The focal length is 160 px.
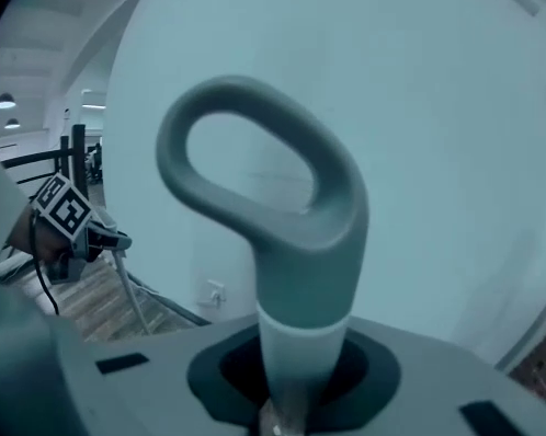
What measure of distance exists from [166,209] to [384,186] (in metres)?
0.81

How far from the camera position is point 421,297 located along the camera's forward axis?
15.06 inches

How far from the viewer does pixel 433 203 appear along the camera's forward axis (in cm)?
32.0

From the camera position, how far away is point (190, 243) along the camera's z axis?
66.7 centimetres

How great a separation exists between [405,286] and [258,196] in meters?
0.55

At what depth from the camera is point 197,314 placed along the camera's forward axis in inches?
31.95

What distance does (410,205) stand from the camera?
1.141 ft

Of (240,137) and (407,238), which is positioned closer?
(407,238)

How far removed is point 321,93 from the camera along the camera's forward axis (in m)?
0.36

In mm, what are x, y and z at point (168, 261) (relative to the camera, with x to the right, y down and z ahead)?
(-529, 210, 768)

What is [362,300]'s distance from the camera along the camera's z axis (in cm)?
46.4

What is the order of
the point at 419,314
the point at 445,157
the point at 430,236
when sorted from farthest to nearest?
the point at 419,314 > the point at 430,236 > the point at 445,157

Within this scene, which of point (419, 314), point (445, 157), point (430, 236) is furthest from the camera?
point (419, 314)

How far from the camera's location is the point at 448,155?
273 mm

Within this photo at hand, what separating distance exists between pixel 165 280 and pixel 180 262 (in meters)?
0.25

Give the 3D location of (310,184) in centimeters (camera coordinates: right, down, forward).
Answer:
(10.2, -9.2, 43.8)

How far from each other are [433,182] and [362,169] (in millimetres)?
204

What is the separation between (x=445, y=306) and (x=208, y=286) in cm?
95.8

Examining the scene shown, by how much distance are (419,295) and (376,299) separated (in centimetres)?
15.2

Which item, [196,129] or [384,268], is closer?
[384,268]

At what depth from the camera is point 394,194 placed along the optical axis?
0.36 m

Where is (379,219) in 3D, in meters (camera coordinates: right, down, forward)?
(0.288, 0.003, 0.389)

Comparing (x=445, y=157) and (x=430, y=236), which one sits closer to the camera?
(x=445, y=157)
